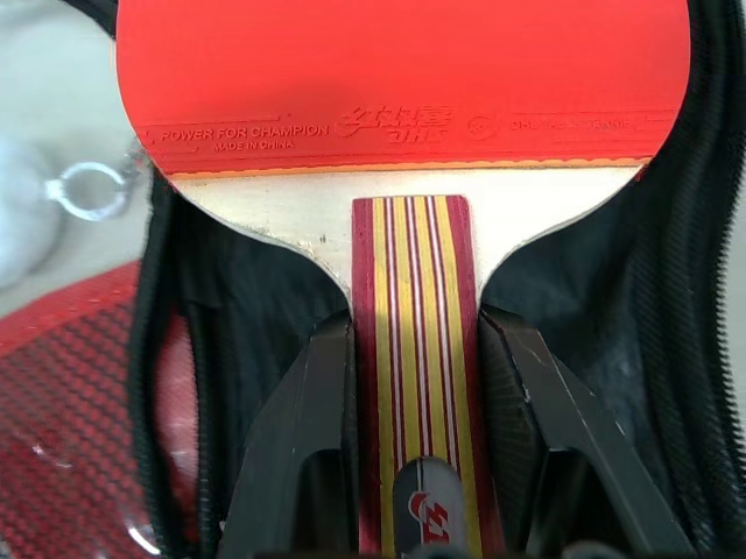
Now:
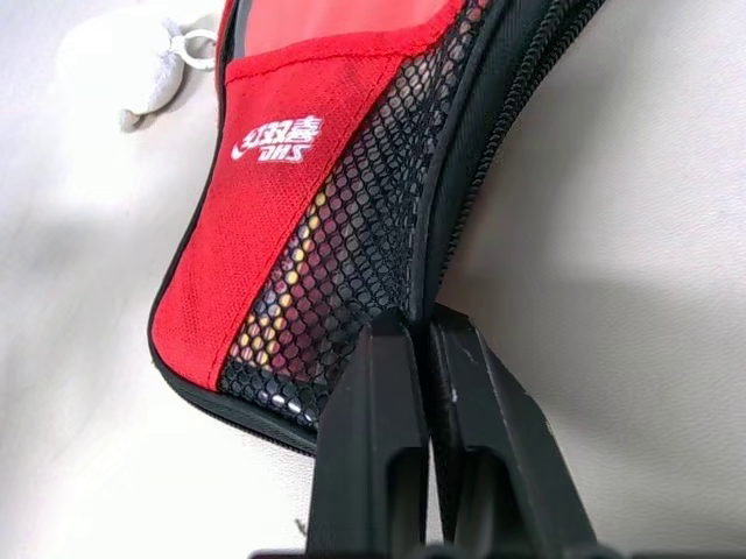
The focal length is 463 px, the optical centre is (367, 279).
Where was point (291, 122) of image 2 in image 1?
hidden
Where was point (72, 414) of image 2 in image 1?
out of view
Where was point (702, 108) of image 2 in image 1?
out of view
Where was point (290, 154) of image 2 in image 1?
hidden
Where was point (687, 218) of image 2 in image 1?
out of view
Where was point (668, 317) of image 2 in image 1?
out of view
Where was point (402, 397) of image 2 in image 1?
on the gripper
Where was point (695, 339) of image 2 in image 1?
out of view
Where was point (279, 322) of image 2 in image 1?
out of view
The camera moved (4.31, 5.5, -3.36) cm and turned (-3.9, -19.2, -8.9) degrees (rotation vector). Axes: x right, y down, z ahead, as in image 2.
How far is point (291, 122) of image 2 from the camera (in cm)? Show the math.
In image 1: hidden, so can't triangulate
Depth by eye: about 13.2 cm
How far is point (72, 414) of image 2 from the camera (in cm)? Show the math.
In image 1: out of view, so can't triangulate
Depth by eye: about 19.4 cm
